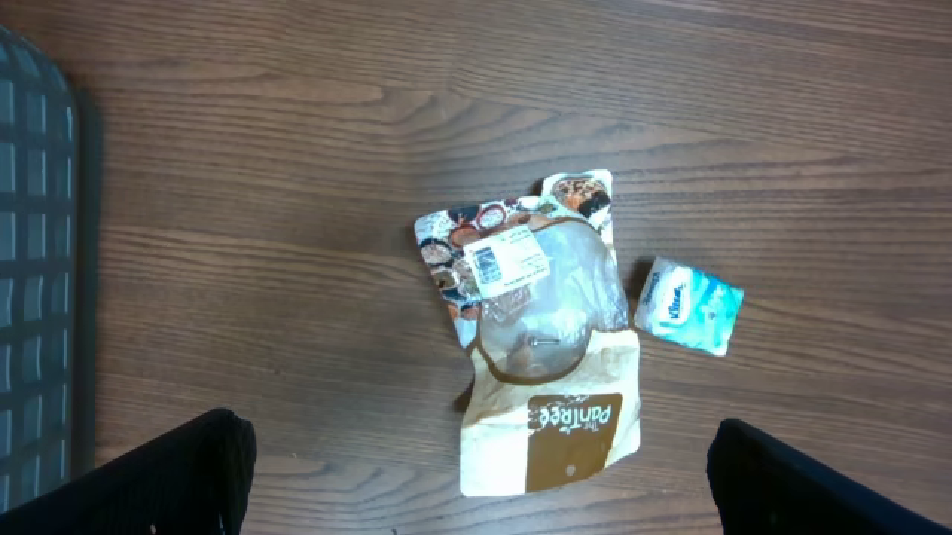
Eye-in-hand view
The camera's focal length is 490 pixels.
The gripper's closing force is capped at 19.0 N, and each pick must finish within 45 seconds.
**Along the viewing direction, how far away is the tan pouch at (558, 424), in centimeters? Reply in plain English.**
The tan pouch at (558, 424) lies at roughly 32.5 cm from the camera.

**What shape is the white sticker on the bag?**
The sticker is rectangular.

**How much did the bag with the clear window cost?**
Can't tell from the photo.

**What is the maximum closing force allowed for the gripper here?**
19.0 N

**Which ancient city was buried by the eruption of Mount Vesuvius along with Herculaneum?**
Pompeii

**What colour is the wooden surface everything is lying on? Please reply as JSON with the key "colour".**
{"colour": "brown"}

